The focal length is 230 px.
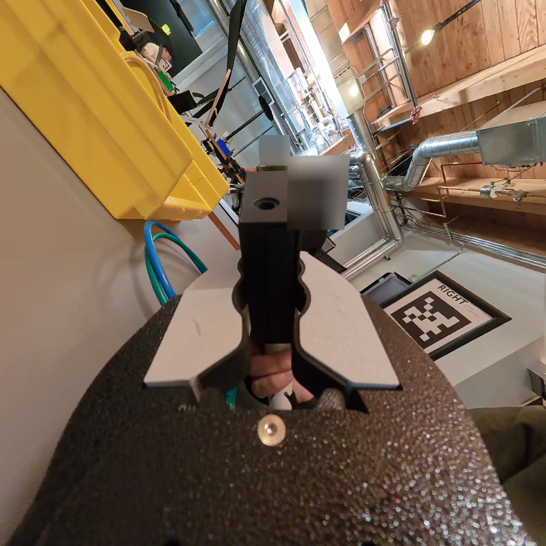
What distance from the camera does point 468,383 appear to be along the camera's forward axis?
6.837 ft

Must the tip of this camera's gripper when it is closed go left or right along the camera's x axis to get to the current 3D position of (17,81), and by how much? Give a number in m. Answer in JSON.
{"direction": "left", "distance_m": 0.219}

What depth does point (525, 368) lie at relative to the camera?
2.136 m

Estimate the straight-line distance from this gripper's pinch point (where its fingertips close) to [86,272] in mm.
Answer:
132

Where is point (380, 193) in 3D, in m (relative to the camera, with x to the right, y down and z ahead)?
(1.648, -1.214, 3.499)

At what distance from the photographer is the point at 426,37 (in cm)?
232.0

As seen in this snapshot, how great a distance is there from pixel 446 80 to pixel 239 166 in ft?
8.441

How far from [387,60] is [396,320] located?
4048 mm

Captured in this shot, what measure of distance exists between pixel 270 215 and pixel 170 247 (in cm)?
24.7

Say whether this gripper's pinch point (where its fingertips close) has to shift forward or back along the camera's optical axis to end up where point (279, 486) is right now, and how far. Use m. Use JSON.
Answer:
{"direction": "back", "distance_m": 0.102}

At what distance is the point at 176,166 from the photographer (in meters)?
0.209

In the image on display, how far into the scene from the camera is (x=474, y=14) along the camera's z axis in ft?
6.811

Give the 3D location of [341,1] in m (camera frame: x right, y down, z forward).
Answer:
(0.923, -3.661, 3.093)

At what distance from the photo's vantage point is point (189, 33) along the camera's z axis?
4.923m

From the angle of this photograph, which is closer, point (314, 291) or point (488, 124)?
point (314, 291)

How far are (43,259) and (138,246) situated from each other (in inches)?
3.97

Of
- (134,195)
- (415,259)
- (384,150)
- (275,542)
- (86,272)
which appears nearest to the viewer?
(275,542)

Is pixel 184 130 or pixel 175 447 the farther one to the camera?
pixel 184 130

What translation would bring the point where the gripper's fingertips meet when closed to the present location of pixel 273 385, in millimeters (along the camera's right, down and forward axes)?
(1, 107, 53)

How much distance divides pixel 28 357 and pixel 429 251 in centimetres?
427.3

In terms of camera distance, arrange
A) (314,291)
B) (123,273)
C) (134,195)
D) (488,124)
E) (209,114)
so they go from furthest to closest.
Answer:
(488,124) > (209,114) > (134,195) > (123,273) > (314,291)

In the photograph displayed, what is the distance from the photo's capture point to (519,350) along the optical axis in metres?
2.049

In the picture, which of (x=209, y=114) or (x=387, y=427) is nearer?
(x=387, y=427)

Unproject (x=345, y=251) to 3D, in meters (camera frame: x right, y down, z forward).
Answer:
(1.349, -0.393, 4.254)

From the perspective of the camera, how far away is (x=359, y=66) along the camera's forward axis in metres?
3.414

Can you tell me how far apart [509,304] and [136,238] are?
3338 millimetres

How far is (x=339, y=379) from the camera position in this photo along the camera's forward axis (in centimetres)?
6.3
